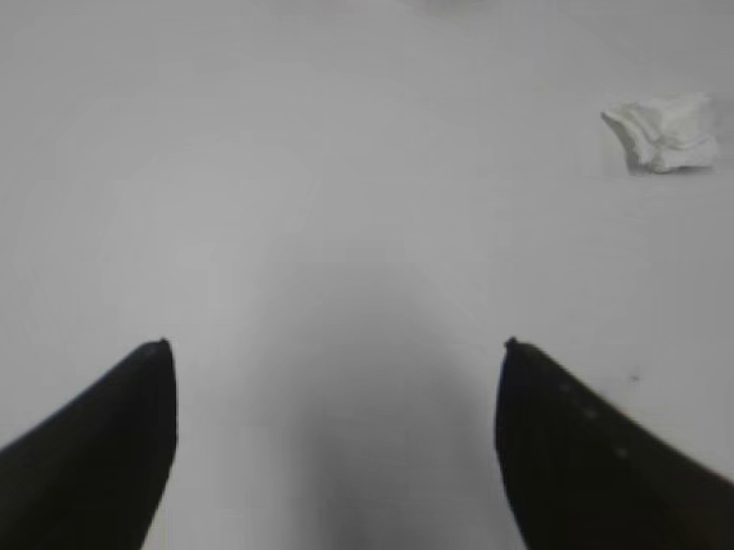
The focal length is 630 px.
[request] How much reach is still needed along the approach axis to get level with the white waste paper wad, in cm? Return JSON.
[reply] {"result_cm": 24.9}
[request] distance left right from fingers to the white waste paper wad, in cm? Return JSON. Positive means left.
[reply] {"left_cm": -18.5}
